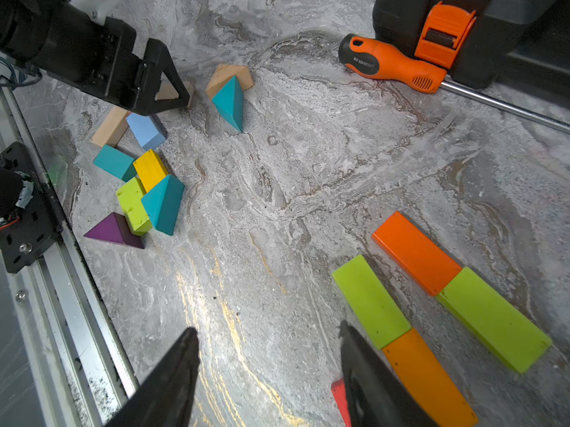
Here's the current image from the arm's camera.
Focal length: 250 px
I need the actual distance from the orange block located at 416,252 to the lime block located at 492,317, not the on-screen one.
[A] 0.059 m
[B] 0.033 m
[C] 0.106 m
Answer: A
Grasp planning: width of the orange block located at 416,252?
[A] 0.050 m
[B] 0.031 m
Answer: B
